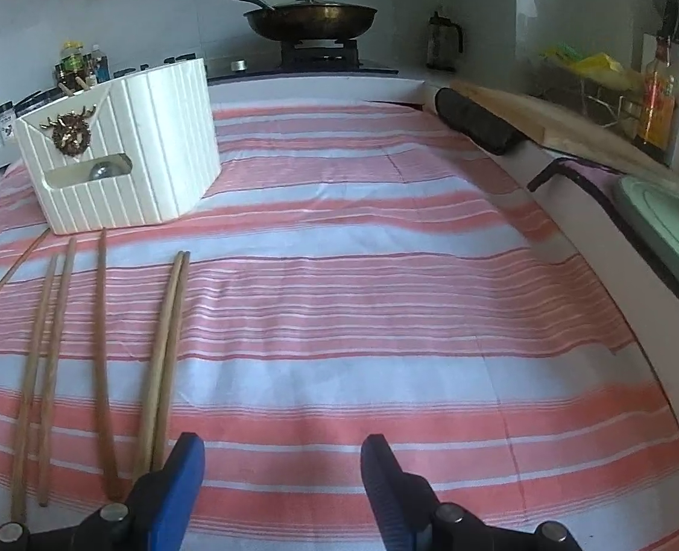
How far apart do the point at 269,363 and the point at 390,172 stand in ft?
0.791

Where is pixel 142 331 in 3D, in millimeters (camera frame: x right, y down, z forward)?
(-106, 28, 179)

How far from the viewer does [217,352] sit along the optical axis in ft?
0.554

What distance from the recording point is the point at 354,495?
0.116m

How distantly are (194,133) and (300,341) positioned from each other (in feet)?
0.708

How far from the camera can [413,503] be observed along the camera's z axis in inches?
2.78

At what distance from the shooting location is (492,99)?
1.239ft

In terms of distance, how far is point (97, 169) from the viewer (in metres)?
0.242

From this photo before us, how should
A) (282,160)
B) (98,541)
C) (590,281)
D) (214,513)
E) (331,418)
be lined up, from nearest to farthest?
1. (98,541)
2. (214,513)
3. (331,418)
4. (590,281)
5. (282,160)

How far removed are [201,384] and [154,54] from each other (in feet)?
4.268

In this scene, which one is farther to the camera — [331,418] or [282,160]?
[282,160]

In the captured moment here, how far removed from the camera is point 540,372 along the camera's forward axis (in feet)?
0.527

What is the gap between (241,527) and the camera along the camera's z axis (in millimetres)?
103

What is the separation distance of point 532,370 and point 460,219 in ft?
0.448

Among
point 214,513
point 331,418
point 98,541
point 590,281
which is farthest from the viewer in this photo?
point 590,281

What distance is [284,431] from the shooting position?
136mm

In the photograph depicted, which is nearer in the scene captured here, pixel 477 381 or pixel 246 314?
pixel 477 381

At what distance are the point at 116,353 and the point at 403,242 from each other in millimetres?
189

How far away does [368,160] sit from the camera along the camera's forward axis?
0.371 meters

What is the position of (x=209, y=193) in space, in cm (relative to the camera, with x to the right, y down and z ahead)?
(-11.3, -7.7, 31.4)

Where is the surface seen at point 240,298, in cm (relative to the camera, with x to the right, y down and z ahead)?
(-5.5, 1.2, 20.2)
